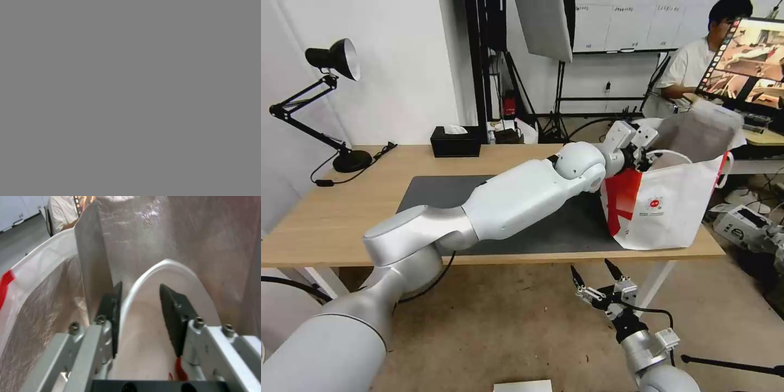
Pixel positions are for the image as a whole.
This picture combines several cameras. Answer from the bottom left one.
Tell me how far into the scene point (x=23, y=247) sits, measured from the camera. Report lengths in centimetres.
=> 237.5 cm
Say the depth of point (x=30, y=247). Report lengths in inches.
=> 96.5 in
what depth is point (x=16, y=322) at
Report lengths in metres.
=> 0.151 m
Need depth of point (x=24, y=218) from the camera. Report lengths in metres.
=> 2.169 m
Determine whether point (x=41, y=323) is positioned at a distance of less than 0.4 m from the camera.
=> Yes
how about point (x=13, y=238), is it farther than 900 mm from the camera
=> Yes
